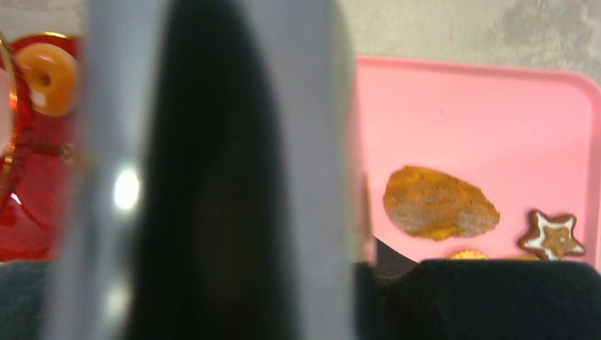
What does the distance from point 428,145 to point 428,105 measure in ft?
0.127

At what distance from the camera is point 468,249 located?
0.273 metres

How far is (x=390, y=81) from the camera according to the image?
296mm

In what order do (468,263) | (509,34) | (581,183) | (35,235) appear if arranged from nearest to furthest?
(468,263) → (581,183) → (509,34) → (35,235)

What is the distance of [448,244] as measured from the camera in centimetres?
27.6

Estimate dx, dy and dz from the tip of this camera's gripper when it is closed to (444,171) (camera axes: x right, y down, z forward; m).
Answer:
(0.129, -0.019, 0.132)

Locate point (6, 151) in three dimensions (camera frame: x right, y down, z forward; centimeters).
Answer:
(-18.5, -1.4, 18.8)

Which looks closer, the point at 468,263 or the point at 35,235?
the point at 468,263

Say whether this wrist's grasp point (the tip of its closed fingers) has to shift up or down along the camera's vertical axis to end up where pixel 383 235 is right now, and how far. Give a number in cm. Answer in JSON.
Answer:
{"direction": "down", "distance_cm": 4.0}

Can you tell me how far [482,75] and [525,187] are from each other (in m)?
0.109

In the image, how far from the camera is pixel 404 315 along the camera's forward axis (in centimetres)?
3.6

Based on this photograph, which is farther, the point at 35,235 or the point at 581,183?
the point at 35,235

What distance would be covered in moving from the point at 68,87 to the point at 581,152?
0.489 m

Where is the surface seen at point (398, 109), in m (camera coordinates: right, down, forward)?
(0.088, -0.063, 0.293)

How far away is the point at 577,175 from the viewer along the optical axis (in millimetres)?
268

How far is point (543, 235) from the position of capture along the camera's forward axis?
258mm

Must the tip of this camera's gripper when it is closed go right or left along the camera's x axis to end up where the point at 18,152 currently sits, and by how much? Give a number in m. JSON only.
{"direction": "left", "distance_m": 0.179}

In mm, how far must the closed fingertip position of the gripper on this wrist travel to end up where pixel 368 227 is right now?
154

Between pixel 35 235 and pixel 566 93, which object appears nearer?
pixel 566 93

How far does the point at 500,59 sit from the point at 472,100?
0.158ft

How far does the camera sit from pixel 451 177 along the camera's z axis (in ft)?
0.891

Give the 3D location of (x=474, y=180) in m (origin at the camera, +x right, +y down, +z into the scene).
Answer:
(0.153, 0.005, 0.278)

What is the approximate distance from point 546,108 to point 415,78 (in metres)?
0.119

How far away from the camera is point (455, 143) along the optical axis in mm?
283

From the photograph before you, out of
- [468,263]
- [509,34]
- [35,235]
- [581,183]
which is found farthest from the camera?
[35,235]

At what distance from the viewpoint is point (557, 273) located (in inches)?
1.33

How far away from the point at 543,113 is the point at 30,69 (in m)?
0.490
